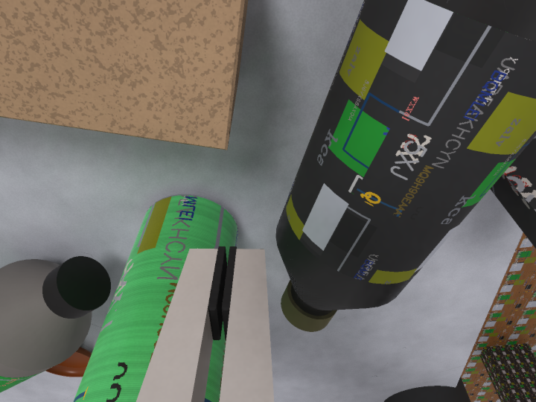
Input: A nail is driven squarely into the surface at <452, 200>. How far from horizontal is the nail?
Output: roughly 79 deg
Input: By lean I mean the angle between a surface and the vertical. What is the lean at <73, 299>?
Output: roughly 0 deg
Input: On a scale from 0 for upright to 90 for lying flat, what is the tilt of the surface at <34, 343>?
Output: roughly 57 deg
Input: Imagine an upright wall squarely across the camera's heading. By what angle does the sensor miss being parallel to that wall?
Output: roughly 49 deg
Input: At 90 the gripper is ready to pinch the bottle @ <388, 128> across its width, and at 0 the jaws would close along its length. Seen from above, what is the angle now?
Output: roughly 76 deg
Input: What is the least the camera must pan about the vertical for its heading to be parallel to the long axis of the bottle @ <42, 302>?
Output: roughly 53 deg
